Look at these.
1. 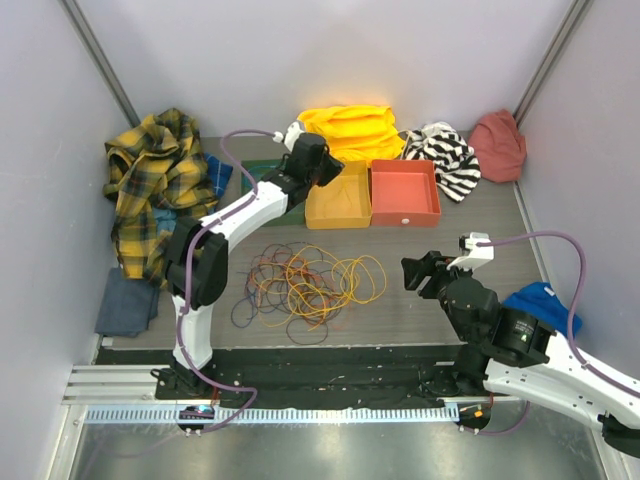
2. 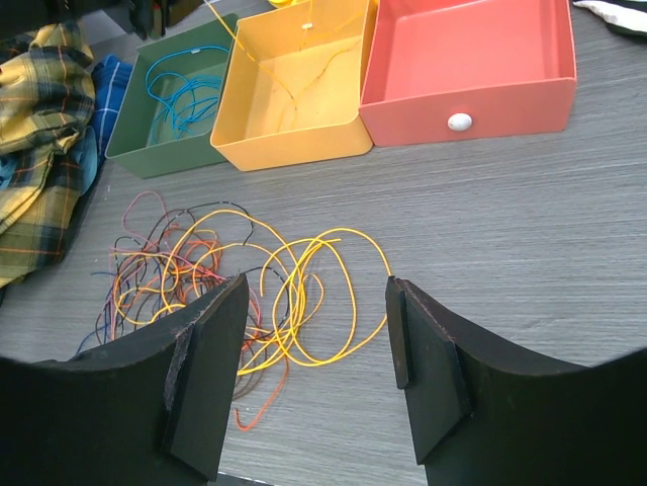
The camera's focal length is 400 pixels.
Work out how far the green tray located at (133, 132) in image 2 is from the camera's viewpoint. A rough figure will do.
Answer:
23in
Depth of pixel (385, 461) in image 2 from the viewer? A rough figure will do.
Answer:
12in
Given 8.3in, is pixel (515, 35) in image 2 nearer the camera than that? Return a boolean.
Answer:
false
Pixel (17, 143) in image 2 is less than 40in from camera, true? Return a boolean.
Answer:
true
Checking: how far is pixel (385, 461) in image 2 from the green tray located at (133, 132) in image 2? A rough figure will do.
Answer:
21in
